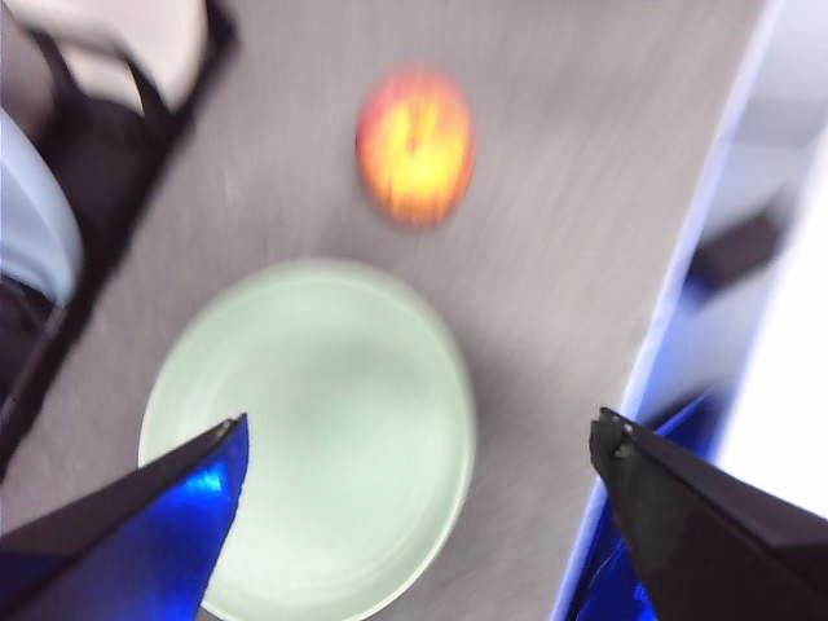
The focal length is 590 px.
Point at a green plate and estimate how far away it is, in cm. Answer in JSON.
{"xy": [343, 369], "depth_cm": 36.5}
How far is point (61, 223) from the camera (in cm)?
32.7
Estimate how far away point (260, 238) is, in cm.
40.4
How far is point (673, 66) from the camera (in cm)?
36.8
